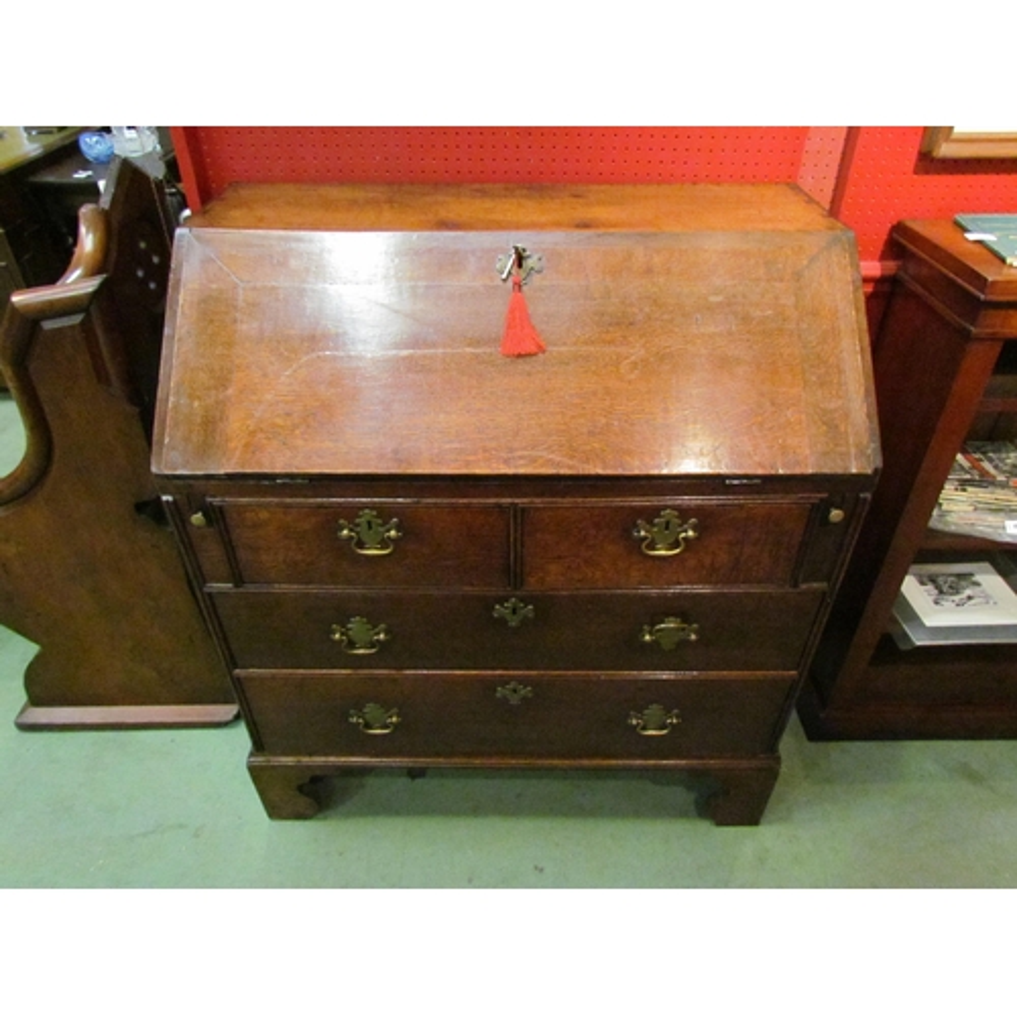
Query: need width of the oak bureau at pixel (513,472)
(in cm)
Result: 93.5 cm
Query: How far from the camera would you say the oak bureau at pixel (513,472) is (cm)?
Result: 102.2 cm
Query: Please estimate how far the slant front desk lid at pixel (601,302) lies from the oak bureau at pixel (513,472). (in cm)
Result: 25.8 cm
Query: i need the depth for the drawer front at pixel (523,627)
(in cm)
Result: 119.6 cm
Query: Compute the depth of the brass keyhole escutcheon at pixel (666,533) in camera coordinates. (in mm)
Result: 1084 mm
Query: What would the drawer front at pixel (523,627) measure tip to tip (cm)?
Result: 83.7 cm
